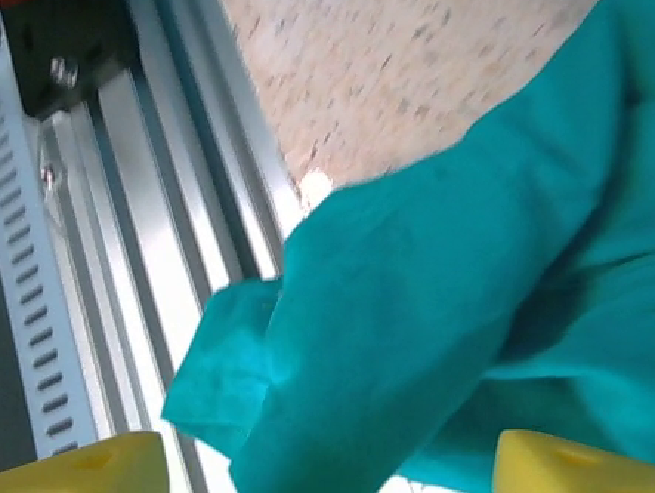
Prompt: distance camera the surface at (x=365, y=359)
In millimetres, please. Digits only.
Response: 124

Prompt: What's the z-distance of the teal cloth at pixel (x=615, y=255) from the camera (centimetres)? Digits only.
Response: 14.1

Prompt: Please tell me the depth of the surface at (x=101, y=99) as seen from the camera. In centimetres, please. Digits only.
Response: 27.6

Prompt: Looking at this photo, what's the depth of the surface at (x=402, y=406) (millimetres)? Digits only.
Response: 121

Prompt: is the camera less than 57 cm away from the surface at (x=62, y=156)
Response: Yes

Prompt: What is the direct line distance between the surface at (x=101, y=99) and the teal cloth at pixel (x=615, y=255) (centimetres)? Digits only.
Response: 23.5

